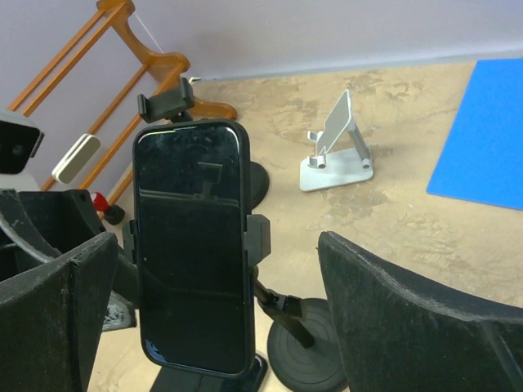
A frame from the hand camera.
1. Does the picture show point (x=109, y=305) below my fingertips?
Yes.
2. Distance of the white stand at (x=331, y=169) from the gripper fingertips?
43.6 centimetres.
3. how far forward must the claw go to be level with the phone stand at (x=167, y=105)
31.2 centimetres.
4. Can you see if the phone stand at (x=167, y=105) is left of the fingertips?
Yes.
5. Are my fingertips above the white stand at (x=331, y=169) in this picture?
No.
